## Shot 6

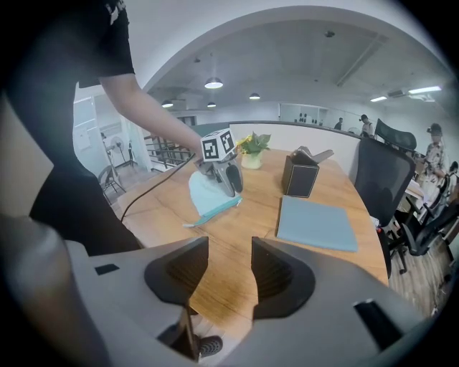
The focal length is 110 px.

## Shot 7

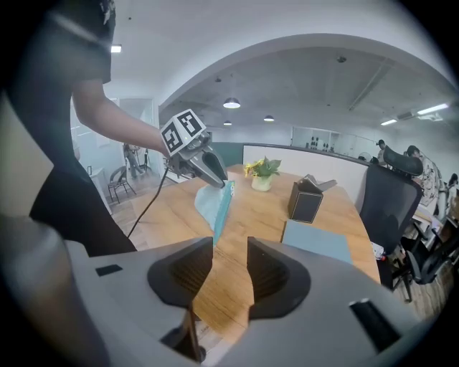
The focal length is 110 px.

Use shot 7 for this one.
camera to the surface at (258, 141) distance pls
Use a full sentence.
Measured from the camera, the surface at (258, 141) is 559 cm away.
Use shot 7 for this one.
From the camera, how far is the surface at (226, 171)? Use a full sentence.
Seen from the camera, the surface at (226, 171) lies at a depth of 29 cm.
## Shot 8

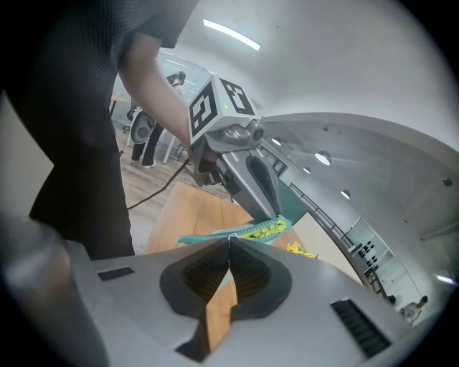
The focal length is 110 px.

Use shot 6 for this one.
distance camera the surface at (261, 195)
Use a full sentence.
The depth of the surface at (261, 195) is 36 cm.
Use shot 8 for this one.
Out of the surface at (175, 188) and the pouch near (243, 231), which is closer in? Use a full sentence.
Between the surface at (175, 188) and the pouch near (243, 231), the one closer to the camera is the pouch near (243, 231).
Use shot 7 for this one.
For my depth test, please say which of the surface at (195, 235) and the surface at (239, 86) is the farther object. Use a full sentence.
Of the surface at (195, 235) and the surface at (239, 86), the camera is farther from the surface at (239, 86).
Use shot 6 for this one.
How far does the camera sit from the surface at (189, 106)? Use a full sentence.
The range from the camera to the surface at (189, 106) is 416 cm.
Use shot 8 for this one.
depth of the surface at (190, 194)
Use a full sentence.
Relative to the camera, the surface at (190, 194) sits at a depth of 53 cm.
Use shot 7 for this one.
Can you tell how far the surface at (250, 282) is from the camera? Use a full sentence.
Along the camera's viewing axis, the surface at (250, 282) is 18 cm out.
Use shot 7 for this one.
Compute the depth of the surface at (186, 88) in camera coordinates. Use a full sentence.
In camera coordinates, the surface at (186, 88) has a depth of 174 cm.
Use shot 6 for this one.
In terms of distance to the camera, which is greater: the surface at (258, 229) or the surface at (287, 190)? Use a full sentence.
As for the surface at (258, 229) and the surface at (287, 190), the farther away is the surface at (287, 190).
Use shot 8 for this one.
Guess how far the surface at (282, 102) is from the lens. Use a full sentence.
The picture puts the surface at (282, 102) at a depth of 220 cm.
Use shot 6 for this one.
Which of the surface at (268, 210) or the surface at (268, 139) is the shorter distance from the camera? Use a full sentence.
Of the two, the surface at (268, 210) and the surface at (268, 139), the one nearest the camera is the surface at (268, 210).
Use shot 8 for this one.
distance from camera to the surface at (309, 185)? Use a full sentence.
The surface at (309, 185) is at a depth of 499 cm.
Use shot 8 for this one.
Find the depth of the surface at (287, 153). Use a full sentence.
The distance from the camera to the surface at (287, 153) comes out to 491 cm.
